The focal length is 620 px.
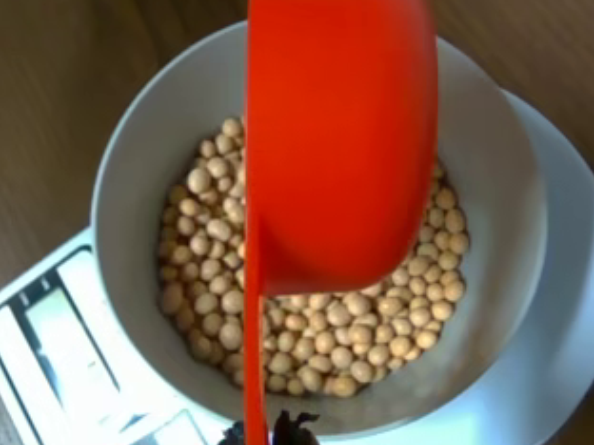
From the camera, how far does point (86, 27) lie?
0.28 metres

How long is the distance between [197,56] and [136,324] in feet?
0.26

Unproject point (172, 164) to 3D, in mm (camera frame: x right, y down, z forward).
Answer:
(-39, -18, 193)

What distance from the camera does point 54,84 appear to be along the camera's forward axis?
0.907ft

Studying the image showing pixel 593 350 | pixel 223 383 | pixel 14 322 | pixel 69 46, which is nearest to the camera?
pixel 223 383

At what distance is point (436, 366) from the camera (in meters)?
0.18

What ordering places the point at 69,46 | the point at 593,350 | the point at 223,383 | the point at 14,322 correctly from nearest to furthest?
the point at 223,383 → the point at 593,350 → the point at 14,322 → the point at 69,46

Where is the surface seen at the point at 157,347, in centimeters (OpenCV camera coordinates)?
(-3.8, 3.4, 16.4)

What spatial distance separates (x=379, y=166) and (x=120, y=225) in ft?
0.34

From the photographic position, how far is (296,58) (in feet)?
0.30

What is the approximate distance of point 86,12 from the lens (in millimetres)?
286

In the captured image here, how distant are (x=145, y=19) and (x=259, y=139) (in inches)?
8.65

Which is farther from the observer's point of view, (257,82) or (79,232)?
(79,232)

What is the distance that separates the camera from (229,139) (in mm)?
202

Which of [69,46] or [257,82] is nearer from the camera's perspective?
[257,82]

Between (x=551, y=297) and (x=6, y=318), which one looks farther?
(x=6, y=318)

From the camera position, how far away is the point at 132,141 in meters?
0.18

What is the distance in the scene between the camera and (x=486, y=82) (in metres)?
0.18

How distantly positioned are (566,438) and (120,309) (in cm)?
16.5

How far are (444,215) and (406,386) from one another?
5.7 centimetres

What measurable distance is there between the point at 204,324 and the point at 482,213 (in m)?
0.09

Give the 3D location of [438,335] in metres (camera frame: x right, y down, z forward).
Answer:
(0.042, 0.034, 0.187)

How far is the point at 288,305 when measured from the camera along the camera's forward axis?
0.632 ft
